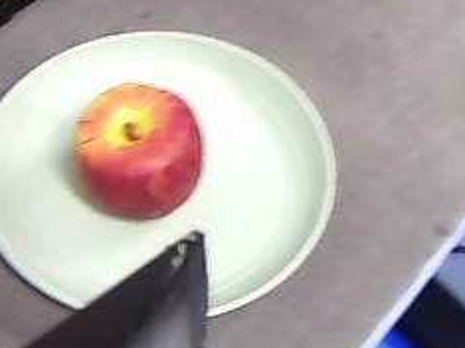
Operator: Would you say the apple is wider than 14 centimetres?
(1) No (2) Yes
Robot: 1
